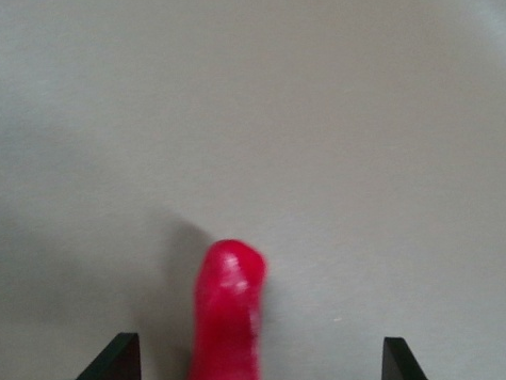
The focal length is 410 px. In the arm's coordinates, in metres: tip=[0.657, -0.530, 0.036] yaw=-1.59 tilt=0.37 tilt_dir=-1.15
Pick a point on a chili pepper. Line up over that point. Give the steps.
Chili pepper: at (224, 365)
Going straight down, the gripper lands at: (256, 354)
Error right in the image ≈ -0.014 m
Error up in the image ≈ -0.002 m
Image right, in the arm's axes = (cos(yaw), sin(yaw)) = (cos(-1.59), sin(-1.59)) = (-0.019, -1.000)
Image up, in the arm's axes = (-sin(yaw), cos(yaw)) = (1.000, -0.019)
Move = error right * image right + error up * image up = -0.014 * (-0.019, -1.000) + (-0.002) * (1.000, -0.019) = (-0.002, 0.014) m
Target = tip + move = (0.657, -0.530) + (-0.002, 0.014) = (0.655, -0.516) m
Distance to move = sqrt((-0.002)^2 + 0.014^2) = 0.014 m
Lined up already (within 0.02 m)? 0.014 < 0.02, so yes
